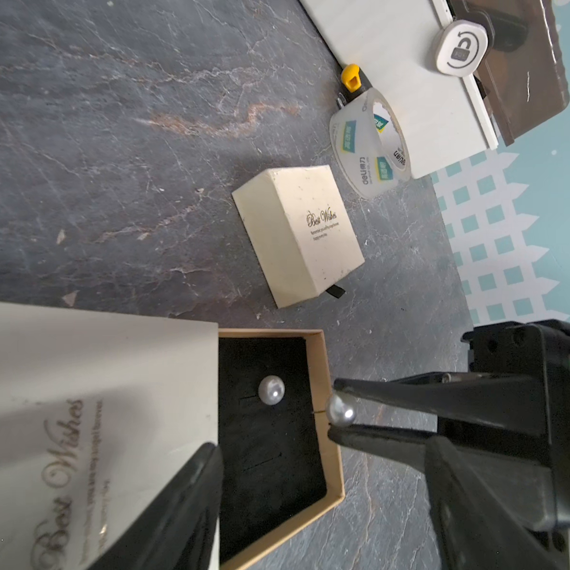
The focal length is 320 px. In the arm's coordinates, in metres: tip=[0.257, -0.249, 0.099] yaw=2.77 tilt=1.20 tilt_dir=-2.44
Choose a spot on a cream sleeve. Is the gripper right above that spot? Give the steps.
Cream sleeve: at (6, 397)
Going straight down, the gripper lands at: (169, 461)
Offset right in the image ≈ -0.067 m
Offset up in the image ≈ 0.014 m
Image right, in the arm's axes = (cos(yaw), sin(yaw)) = (cos(2.77), sin(2.77)) = (-0.932, 0.363)
Image up, in the arm's axes = (-sin(yaw), cos(yaw)) = (-0.363, -0.932)
Move = offset right × image right + offset up × image up = -0.067 × (-0.932, 0.363) + 0.014 × (-0.363, -0.932) = (0.057, -0.037) m
Target = tip + move = (0.257, -0.249) + (0.057, -0.037) = (0.314, -0.286) m
Distance to move = √(0.057² + (-0.037)²) = 0.068 m
Lined up (within 0.02 m)? 0.068 ≥ 0.02, so no
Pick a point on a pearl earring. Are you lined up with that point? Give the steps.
Pearl earring: at (342, 412)
Going straight down, the gripper lands at: (169, 461)
Offset right in the image ≈ 0.029 m
Offset up in the image ≈ 0.017 m
Image right, in the arm's axes = (cos(yaw), sin(yaw)) = (cos(2.77), sin(2.77)) = (-0.932, 0.363)
Image up, in the arm's axes = (-sin(yaw), cos(yaw)) = (-0.363, -0.932)
Move = offset right × image right + offset up × image up = 0.029 × (-0.932, 0.363) + 0.017 × (-0.363, -0.932) = (-0.033, -0.005) m
Target = tip + move = (0.257, -0.249) + (-0.033, -0.005) = (0.224, -0.254) m
Distance to move = √((-0.033)² + (-0.005)²) = 0.033 m
Lined up (within 0.02 m)? 0.033 ≥ 0.02, so no
